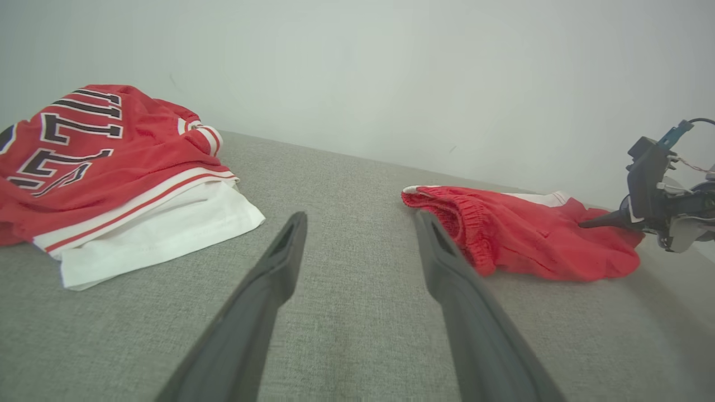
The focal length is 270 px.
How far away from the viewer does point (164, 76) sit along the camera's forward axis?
0.508 m

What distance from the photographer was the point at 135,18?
0.454m

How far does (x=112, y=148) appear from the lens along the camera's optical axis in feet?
0.791

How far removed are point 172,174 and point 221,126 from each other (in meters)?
0.389

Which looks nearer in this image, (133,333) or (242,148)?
(133,333)

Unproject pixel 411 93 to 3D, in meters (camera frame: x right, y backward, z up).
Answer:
(0.109, -0.535, 0.239)

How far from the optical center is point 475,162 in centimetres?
61.7

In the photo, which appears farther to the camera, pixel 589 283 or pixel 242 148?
pixel 242 148

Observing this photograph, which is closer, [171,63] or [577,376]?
[577,376]

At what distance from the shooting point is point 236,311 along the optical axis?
0.212ft

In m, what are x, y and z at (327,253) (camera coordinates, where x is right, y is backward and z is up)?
(-0.026, -0.231, -0.035)

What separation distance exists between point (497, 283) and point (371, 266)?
123 mm

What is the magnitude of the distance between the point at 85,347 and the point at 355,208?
22.9cm

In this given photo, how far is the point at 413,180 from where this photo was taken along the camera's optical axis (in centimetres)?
39.4

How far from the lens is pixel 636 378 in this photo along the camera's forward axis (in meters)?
0.198

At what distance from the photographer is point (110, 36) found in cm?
46.7

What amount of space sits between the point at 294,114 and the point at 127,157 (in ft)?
1.219
